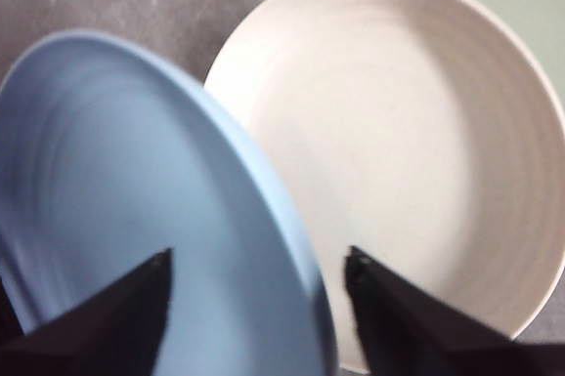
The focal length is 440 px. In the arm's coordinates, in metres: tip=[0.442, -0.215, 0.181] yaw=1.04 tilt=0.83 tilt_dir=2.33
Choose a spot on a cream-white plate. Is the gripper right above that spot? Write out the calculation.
Cream-white plate: pixel (405, 117)
Spot straight below the gripper: (250, 269)
Offset right in the picture ≈ 0.081 m
Offset up in the picture ≈ 0.080 m
Picture right, in the arm's axes = (cos(yaw), sin(yaw)) = (cos(1.04), sin(1.04)) = (0.506, 0.862)
Picture up, in the arm's axes = (-sin(yaw), cos(yaw)) = (-0.862, 0.506)
Move = offset right · picture right + offset up · picture up = 0.081 · (0.506, 0.862) + 0.080 · (-0.862, 0.506) = (-0.028, 0.110) m
Target = tip + move = (0.442, -0.215) + (-0.028, 0.110) = (0.414, -0.105) m
Length of the move = √((-0.028)² + 0.110²) = 0.114 m
Lined up (within 0.02 m)? 0.114 ≥ 0.02, so no
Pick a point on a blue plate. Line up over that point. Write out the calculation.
Blue plate: pixel (116, 164)
Spot straight below the gripper: (250, 269)
Offset right in the picture ≈ -0.046 m
Offset up in the picture ≈ 0.047 m
Picture right, in the arm's axes = (cos(yaw), sin(yaw)) = (cos(1.04), sin(1.04)) = (0.506, 0.862)
Picture up, in the arm's axes = (-sin(yaw), cos(yaw)) = (-0.862, 0.506)
Move = offset right · picture right + offset up · picture up = -0.046 · (0.506, 0.862) + 0.047 · (-0.862, 0.506) = (-0.064, -0.016) m
Target = tip + move = (0.442, -0.215) + (-0.064, -0.016) = (0.378, -0.231) m
Length of the move = √((-0.064)² + (-0.016)²) = 0.066 m
Already lined up (within 0.02 m)? 0.066 ≥ 0.02, so no
